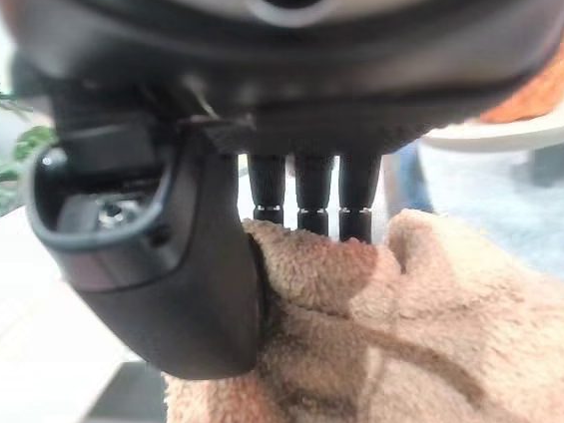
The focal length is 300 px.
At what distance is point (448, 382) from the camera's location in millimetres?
73

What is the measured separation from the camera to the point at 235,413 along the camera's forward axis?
7.6 centimetres

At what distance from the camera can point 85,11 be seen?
0.143ft

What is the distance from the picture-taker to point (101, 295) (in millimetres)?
62

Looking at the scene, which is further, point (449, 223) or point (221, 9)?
point (449, 223)

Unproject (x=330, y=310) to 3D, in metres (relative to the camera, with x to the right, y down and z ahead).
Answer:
(0.014, 0.028, 0.084)

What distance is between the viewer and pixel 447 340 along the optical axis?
7.6 centimetres

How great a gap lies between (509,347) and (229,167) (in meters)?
0.082

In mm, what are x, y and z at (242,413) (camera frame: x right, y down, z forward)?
(-11, 53, 76)

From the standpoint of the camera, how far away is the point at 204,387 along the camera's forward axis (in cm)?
8.0

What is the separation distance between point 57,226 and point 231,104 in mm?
40

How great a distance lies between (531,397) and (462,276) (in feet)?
0.098

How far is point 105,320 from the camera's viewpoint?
0.225 ft

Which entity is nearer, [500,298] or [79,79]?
[79,79]

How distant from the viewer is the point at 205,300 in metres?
0.067

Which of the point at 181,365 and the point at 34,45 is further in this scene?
the point at 181,365

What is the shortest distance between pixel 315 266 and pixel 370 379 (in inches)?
1.33

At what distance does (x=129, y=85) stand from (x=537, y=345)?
0.104 metres

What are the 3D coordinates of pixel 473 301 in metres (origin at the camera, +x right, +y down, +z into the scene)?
(0.050, 0.024, 0.078)

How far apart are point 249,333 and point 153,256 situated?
0.038 metres

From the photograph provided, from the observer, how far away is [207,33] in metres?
0.048
